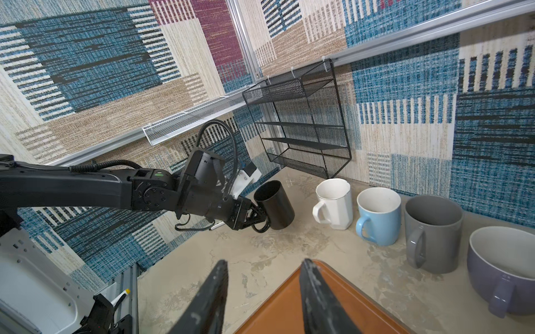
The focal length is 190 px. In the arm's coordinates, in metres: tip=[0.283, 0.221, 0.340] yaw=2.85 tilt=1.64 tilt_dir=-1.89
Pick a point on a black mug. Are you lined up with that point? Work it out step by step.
Black mug: at (275, 204)
Going straight down, the gripper lands: below the picture
Error right in the picture ≈ -0.028 m
Error up in the picture ≈ 0.332 m
Picture right, in the arm's axes = (cos(yaw), sin(yaw)) = (cos(2.85), sin(2.85)) = (-0.958, 0.287)
Picture up, in the arm's axes = (-sin(yaw), cos(yaw)) = (-0.287, -0.958)
Move = error right · picture right + error up · picture up = -0.028 · (-0.958, 0.287) + 0.332 · (-0.287, -0.958) = (-0.068, -0.326) m
Goal = tip + move = (0.283, 0.221) + (-0.068, -0.326) = (0.215, -0.105) m
Distance to move = √((-0.068)² + (-0.326)²) = 0.333 m
Lined up (within 0.02 m)? 0.333 ≥ 0.02, so no
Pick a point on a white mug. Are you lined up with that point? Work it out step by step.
White mug: at (333, 208)
Going straight down, the gripper lands: below the picture
Error right in the picture ≈ 0.105 m
Error up in the picture ≈ 0.319 m
Picture right, in the arm's axes = (cos(yaw), sin(yaw)) = (cos(2.85), sin(2.85)) = (-0.958, 0.287)
Picture up, in the arm's axes = (-sin(yaw), cos(yaw)) = (-0.287, -0.958)
Move = error right · picture right + error up · picture up = 0.105 · (-0.958, 0.287) + 0.319 · (-0.287, -0.958) = (-0.192, -0.275) m
Goal = tip + move = (0.283, 0.221) + (-0.192, -0.275) = (0.091, -0.054) m
Distance to move = √((-0.192)² + (-0.275)²) = 0.335 m
Lined up (within 0.02 m)? 0.335 ≥ 0.02, so no
